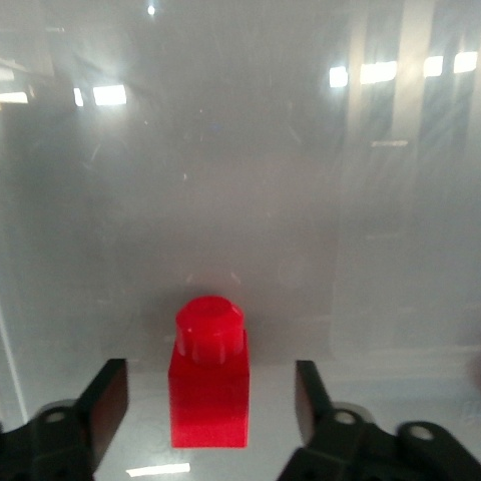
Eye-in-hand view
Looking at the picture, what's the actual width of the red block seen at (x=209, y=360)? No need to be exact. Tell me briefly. Measured across, the red block seen at (x=209, y=360) comes to 0.03 metres.
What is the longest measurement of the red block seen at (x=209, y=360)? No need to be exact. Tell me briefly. Judging from the image, the red block seen at (x=209, y=360) is about 0.06 metres long.
